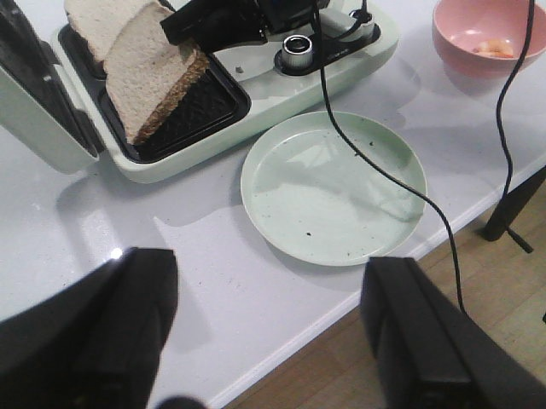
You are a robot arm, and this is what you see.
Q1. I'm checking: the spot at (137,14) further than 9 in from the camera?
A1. Yes.

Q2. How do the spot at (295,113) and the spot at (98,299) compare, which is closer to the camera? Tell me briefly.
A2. The spot at (98,299) is closer to the camera.

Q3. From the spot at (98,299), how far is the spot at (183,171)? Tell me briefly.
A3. ~15.0 in

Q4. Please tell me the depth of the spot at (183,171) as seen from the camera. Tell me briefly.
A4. Close to 18.0 in.

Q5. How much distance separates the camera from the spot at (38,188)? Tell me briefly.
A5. 17.8 in from the camera.

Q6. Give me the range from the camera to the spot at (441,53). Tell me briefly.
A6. The camera is 19.4 in from the spot at (441,53).

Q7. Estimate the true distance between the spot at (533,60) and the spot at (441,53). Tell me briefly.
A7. They're about 3.8 in apart.

